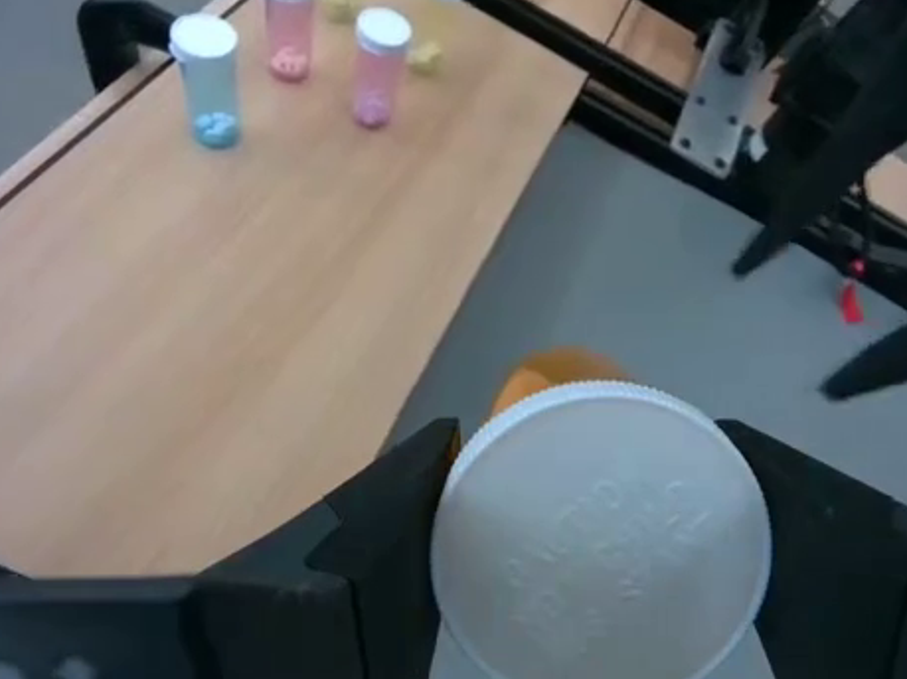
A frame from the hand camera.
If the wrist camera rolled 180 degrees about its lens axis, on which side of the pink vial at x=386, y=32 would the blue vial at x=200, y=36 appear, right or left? right
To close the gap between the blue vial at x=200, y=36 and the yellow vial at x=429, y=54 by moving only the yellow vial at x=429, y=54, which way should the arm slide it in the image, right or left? left
